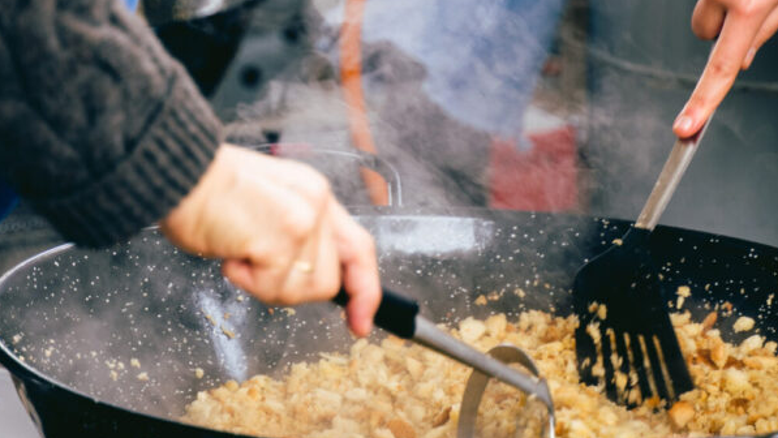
**Question:** Need depth of the metal spatula @ (632, 308) from the camera.
Options: 0.70 m | 1.05 m
**Answer:** 1.05 m

**Question:** Is the spot at (450, 1) more remote from the camera than the spot at (171, 329)?
Options: Yes | No
**Answer:** Yes

**Question:** The metal spatula @ (632, 308) from the spot at (476, 179), distance?
Options: 0.51 m | 0.27 m | 1.73 m | 0.94 m
**Answer:** 0.51 m

